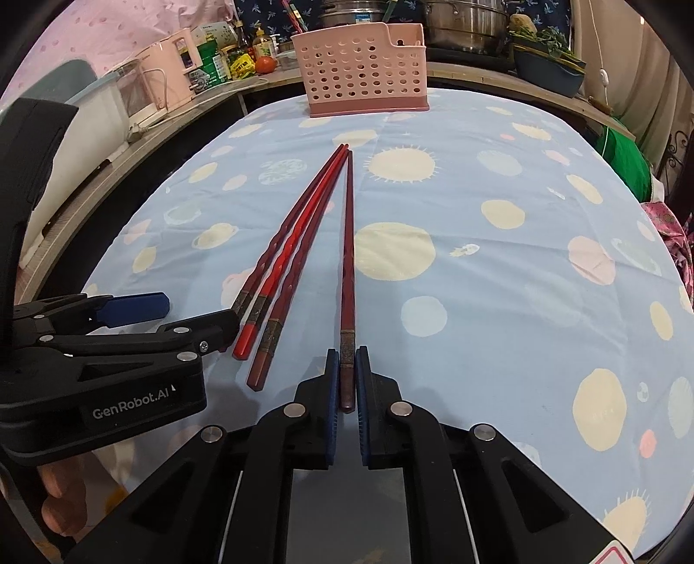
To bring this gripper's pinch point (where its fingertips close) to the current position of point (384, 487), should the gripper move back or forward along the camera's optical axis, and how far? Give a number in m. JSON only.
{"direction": "back", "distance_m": 0.037}

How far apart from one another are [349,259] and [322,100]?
323 millimetres

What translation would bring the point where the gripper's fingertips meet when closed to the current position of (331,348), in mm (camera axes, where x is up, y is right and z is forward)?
(7, -10, 5)

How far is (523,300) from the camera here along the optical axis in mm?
131

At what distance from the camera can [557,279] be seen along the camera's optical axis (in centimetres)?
13.3

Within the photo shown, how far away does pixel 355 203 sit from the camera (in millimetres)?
200

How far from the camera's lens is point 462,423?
4.05 inches

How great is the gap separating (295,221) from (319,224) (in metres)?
0.023

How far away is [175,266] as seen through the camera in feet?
0.640

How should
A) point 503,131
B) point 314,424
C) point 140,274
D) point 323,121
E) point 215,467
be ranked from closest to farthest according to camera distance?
point 215,467, point 314,424, point 140,274, point 503,131, point 323,121

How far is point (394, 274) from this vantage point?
0.512ft

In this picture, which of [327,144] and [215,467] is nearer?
[215,467]

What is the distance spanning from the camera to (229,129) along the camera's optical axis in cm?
41.9

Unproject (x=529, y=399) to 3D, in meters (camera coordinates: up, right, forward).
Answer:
(-0.052, 0.088, 0.101)

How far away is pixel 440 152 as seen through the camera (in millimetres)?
231

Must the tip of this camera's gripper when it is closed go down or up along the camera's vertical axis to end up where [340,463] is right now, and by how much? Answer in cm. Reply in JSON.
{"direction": "down", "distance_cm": 3.9}

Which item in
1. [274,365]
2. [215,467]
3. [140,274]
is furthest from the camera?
[140,274]

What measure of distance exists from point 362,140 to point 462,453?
0.299m

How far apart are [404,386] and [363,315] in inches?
1.76

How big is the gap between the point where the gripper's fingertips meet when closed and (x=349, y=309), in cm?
3.1

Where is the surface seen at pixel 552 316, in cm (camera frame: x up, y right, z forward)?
(-1.4, 11.7, 12.1)

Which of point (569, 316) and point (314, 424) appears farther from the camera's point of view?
point (569, 316)

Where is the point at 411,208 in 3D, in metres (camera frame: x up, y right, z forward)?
(0.061, 0.046, 0.188)

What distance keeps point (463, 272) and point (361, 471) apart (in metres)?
0.120

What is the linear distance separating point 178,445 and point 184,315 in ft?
0.294

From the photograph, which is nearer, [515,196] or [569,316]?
[569,316]

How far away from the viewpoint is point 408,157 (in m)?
0.232
